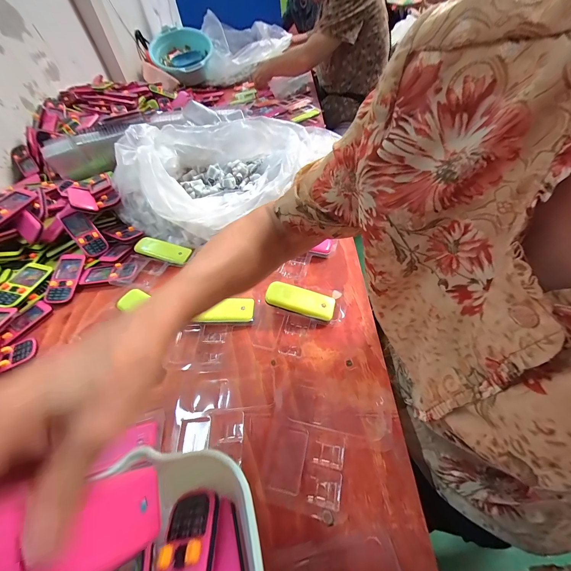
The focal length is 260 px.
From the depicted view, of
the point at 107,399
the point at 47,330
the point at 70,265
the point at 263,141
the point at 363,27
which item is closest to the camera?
the point at 107,399

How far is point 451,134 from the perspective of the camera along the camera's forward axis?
0.169 metres

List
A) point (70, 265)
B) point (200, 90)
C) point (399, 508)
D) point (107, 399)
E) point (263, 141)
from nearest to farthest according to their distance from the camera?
point (107, 399)
point (399, 508)
point (70, 265)
point (263, 141)
point (200, 90)

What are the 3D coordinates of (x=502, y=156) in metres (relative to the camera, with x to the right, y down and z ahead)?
(0.132, -0.079, 0.159)

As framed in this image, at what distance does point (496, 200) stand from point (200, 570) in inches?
12.13

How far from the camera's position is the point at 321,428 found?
0.977 ft

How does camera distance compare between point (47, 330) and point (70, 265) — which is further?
point (70, 265)

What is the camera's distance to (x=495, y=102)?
0.504 feet

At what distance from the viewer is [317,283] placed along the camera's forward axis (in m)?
0.444

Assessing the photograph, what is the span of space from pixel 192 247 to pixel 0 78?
859 mm

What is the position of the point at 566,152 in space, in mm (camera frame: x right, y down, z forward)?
(149, -71, 139)

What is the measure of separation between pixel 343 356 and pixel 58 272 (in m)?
0.548

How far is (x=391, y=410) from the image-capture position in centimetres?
30.4

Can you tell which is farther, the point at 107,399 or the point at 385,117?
the point at 385,117

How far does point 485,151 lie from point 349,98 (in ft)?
3.902

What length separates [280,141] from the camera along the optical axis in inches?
24.59

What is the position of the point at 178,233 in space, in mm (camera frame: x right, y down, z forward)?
(-227, -109, 553)

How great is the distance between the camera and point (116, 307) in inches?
16.95

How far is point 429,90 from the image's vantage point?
6.51 inches

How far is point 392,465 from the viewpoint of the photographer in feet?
0.893

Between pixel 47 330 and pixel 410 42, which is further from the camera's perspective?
pixel 47 330

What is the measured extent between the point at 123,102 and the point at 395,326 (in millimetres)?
1197

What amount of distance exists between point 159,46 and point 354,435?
1996mm
